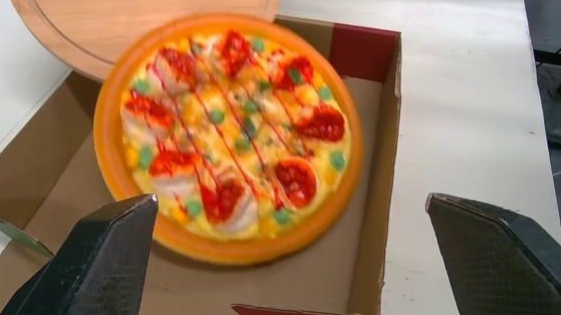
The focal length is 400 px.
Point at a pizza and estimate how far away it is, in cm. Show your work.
Pixel: (236, 132)
Edge pixels: (125, 153), (345, 118)
Apparent size = sqrt((345 - 125)^2 + (153 - 118)^2) = 223 px
Physical size ≈ 14.0 cm
Depth = focal length * physical size / apparent size = 400 * 14.0 / 223 = 25.1 cm
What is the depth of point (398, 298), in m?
0.22
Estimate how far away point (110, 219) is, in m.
0.08
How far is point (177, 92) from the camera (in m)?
0.25
